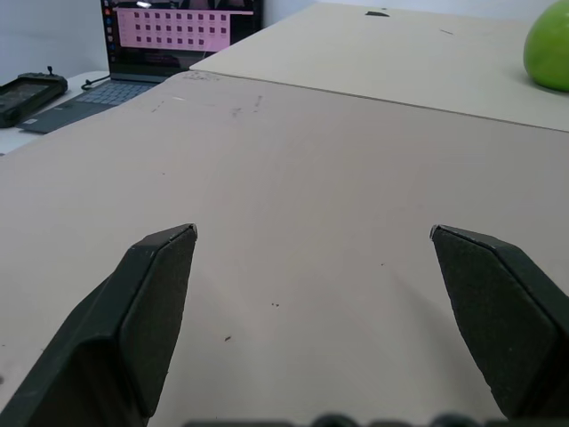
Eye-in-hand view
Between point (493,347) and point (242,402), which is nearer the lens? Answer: point (493,347)
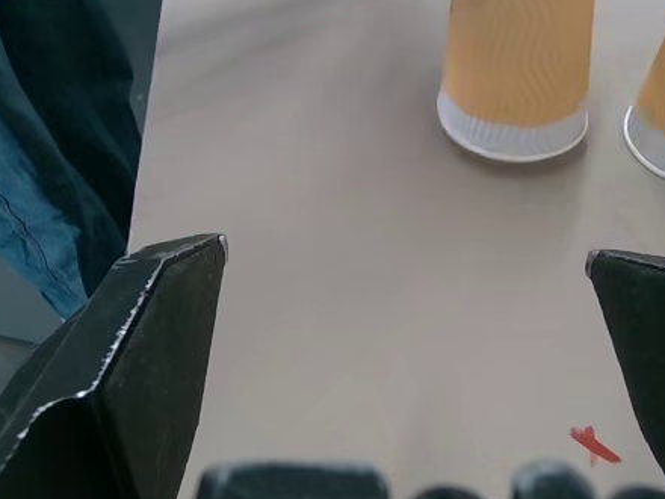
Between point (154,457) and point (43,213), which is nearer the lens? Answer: point (154,457)
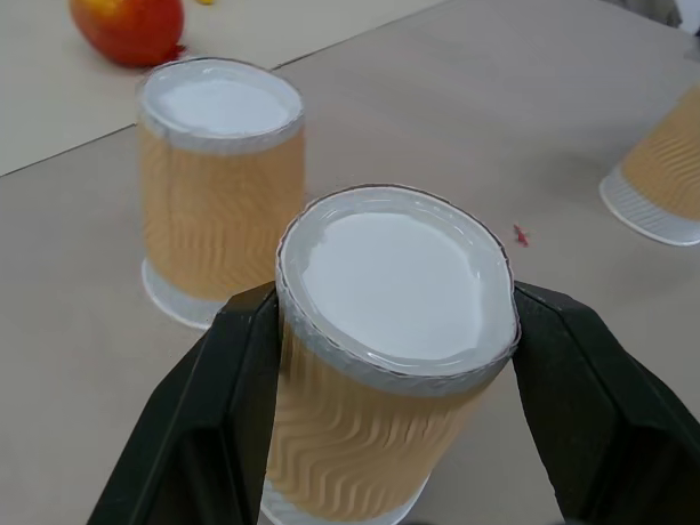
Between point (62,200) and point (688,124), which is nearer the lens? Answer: point (62,200)
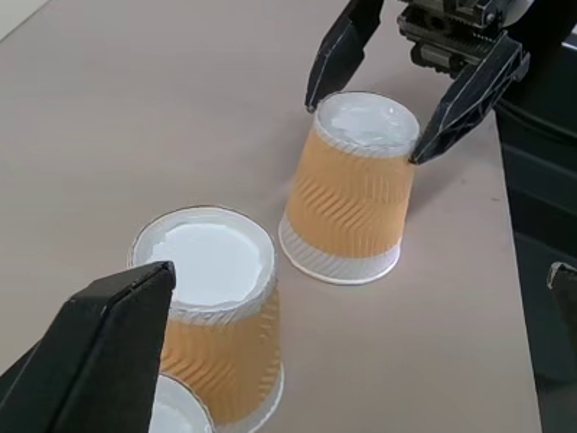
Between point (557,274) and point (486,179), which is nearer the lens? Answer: point (557,274)
